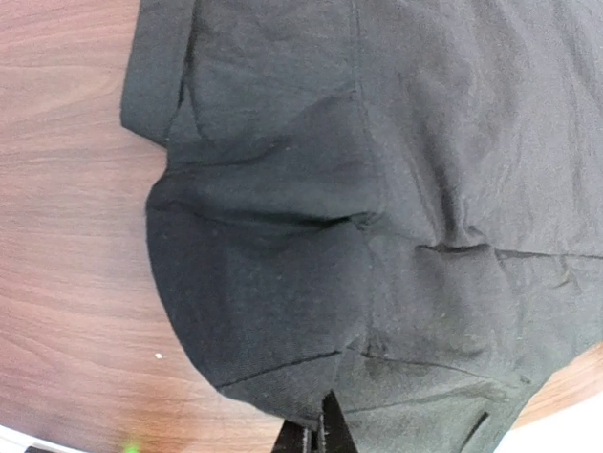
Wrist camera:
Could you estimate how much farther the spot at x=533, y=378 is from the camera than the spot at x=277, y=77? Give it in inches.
With the spot at x=277, y=77 set to zero depth, the spot at x=533, y=378 sits at 1.4 inches.
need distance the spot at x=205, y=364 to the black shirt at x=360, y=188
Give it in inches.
A straight line from the spot at x=205, y=364 to the black shirt at x=360, y=188 would be 4.6 inches long.
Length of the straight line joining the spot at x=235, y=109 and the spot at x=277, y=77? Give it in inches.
The spot at x=235, y=109 and the spot at x=277, y=77 are 1.2 inches apart.
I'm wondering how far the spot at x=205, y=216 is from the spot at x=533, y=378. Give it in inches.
The actual distance between the spot at x=533, y=378 and the spot at x=205, y=216 is close to 11.2 inches.
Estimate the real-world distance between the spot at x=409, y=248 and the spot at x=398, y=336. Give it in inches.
The real-world distance between the spot at x=409, y=248 and the spot at x=398, y=336 is approximately 2.1 inches.
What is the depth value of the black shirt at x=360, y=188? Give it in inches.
The black shirt at x=360, y=188 is at a depth of 6.7 inches.
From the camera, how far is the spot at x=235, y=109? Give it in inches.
In camera coordinates, the spot at x=235, y=109 has a depth of 6.5 inches.
